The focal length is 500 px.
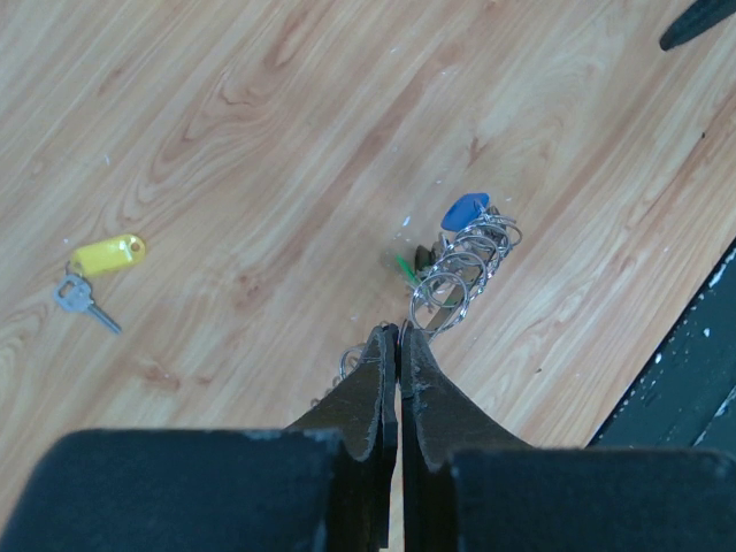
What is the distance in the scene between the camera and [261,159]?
1.209 ft

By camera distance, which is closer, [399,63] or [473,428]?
[473,428]

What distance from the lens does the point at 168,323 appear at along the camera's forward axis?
1.199 feet

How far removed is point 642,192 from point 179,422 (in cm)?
38.4

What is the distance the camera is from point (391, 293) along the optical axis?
0.366 m

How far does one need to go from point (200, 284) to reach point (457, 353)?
0.193 m

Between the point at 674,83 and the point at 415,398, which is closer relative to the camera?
the point at 415,398

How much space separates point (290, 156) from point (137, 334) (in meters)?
0.168

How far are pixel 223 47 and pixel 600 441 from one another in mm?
405

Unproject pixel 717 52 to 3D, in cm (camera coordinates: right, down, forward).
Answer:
(27.5, -17.6, 37.1)

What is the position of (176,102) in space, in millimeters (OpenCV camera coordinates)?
(-138, -125, 370)

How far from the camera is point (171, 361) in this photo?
1.197ft

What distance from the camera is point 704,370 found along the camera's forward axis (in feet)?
1.186

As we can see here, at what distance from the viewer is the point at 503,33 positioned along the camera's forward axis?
1.217 feet

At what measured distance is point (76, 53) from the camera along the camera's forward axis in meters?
0.371

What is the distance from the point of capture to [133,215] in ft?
1.206

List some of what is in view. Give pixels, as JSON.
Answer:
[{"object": "green-headed key", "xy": [406, 268]}, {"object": "blue-headed key", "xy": [467, 209]}]

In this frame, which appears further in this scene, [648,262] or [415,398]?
[648,262]
